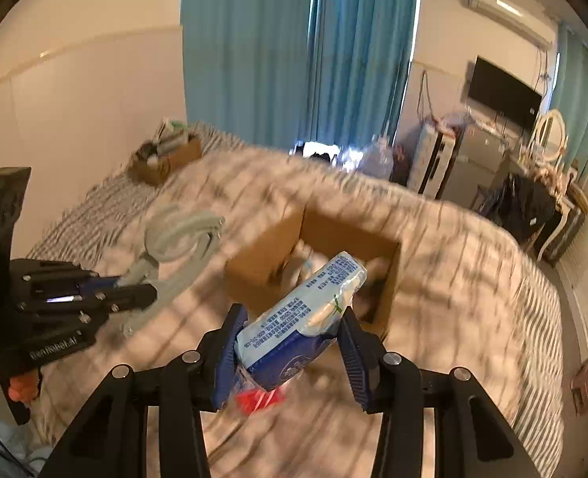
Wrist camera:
Point to any box. (264,259)
Estimate the distance between the camera and the surface at (349,75). A rough figure will do. Write numbers in words. One thousand nine hundred twenty-four millimetres
